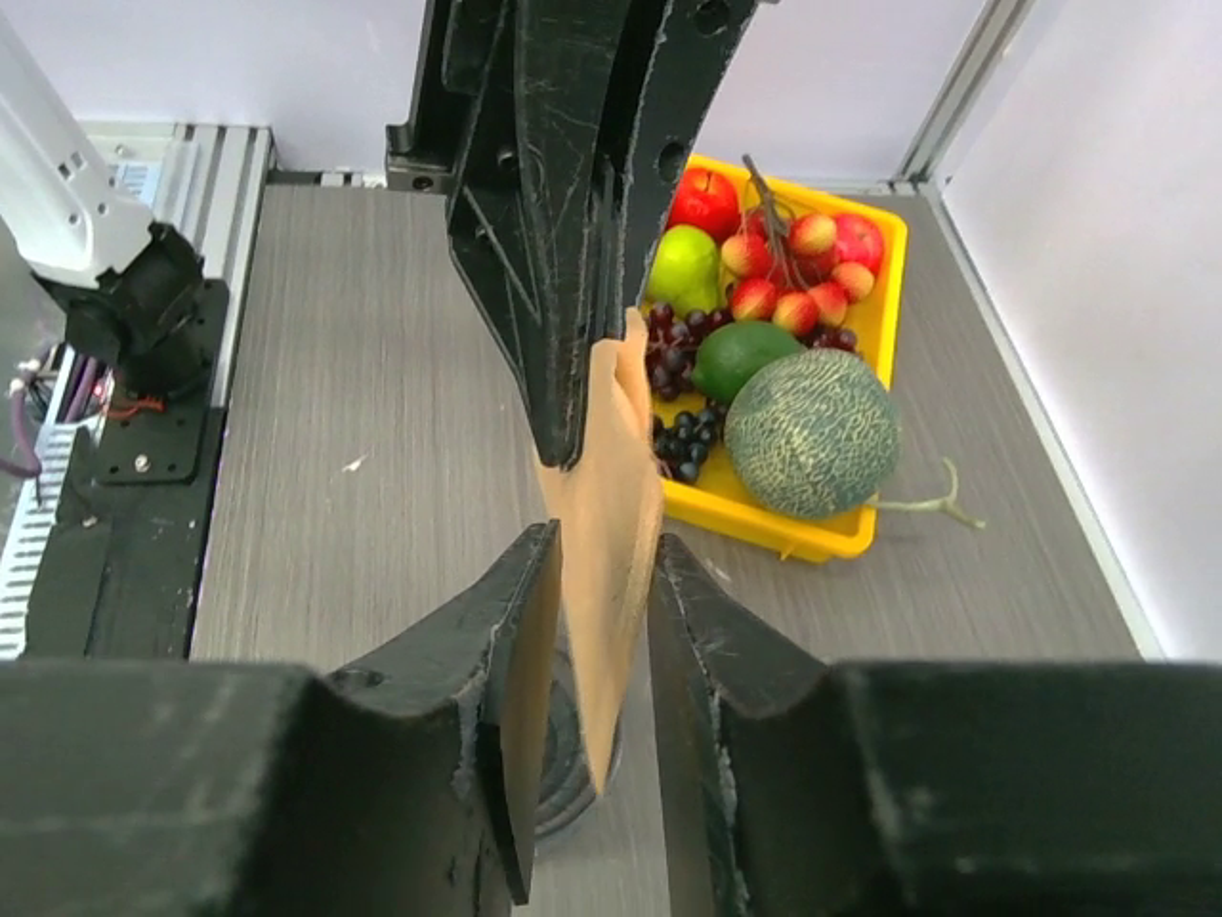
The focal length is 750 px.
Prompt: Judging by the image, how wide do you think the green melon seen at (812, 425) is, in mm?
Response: 111 millimeters.

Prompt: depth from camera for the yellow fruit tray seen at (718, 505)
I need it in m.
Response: 0.532 meters.

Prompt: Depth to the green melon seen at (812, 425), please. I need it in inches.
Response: 18.7 inches.

